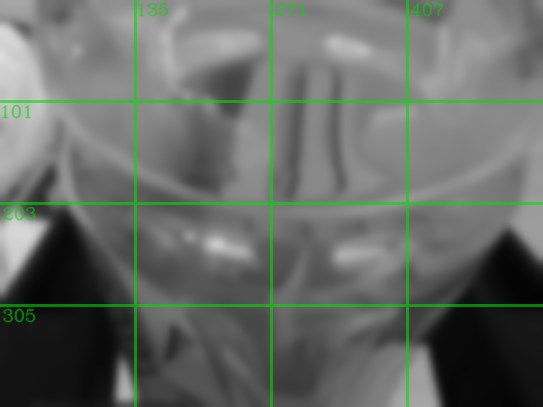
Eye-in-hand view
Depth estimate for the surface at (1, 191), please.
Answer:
The distance between the lens and the surface at (1, 191) is 14.5 inches.
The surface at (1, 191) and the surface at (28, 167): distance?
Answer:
The segment joining the surface at (1, 191) and the surface at (28, 167) has a length of 1.4 inches.
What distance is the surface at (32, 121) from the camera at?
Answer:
The distance between the camera and the surface at (32, 121) comes out to 15.9 inches.
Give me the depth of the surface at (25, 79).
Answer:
The surface at (25, 79) is at a depth of 16.8 inches.
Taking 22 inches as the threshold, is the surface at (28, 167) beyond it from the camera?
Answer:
no
